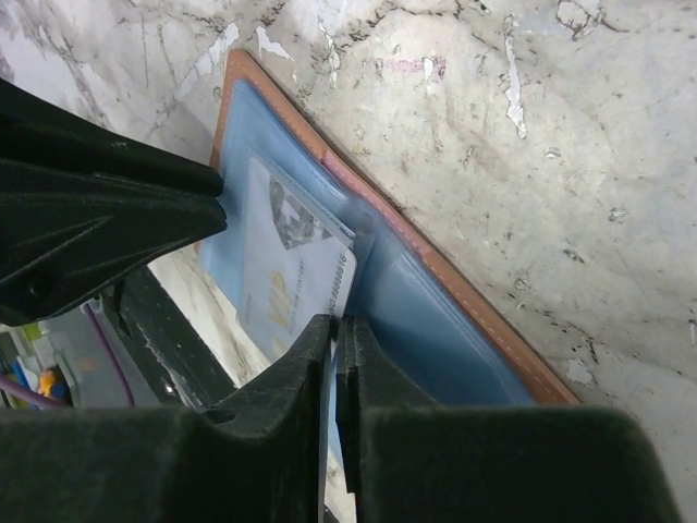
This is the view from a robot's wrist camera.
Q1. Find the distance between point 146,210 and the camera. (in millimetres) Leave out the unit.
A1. 159

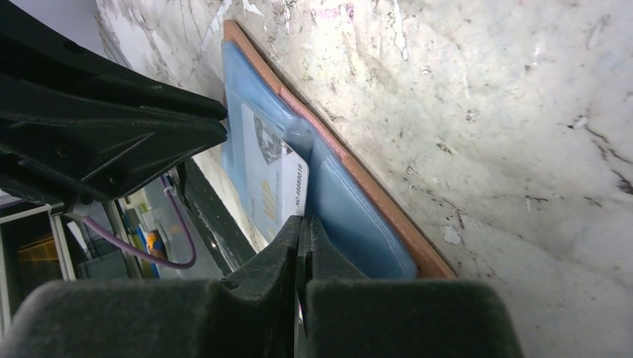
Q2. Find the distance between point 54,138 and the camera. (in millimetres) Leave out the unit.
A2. 161

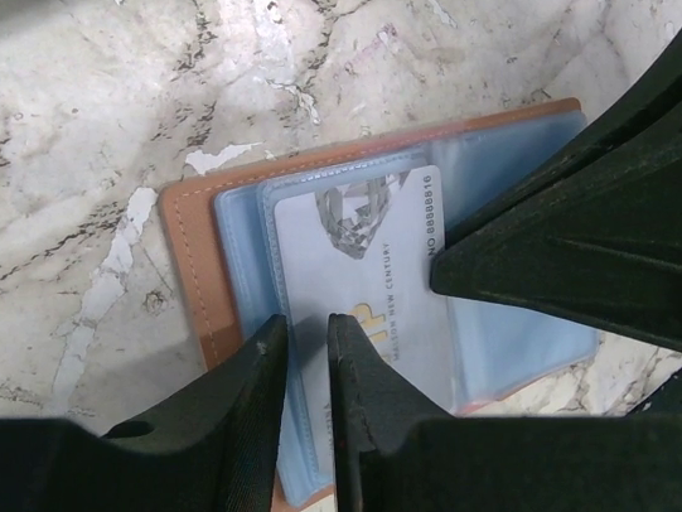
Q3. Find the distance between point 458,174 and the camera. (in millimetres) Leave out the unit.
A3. 179

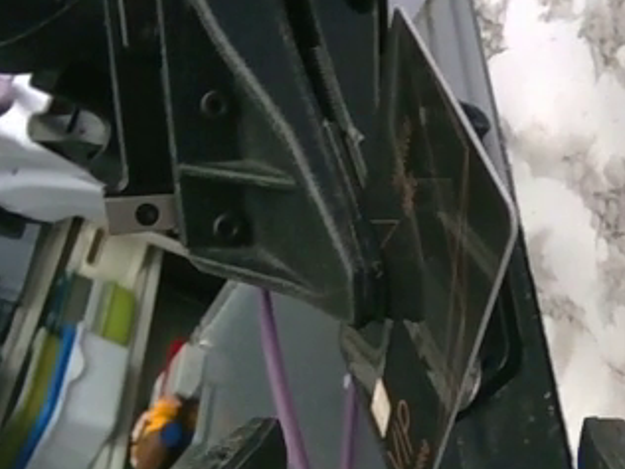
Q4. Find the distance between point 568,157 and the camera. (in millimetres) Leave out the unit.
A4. 409

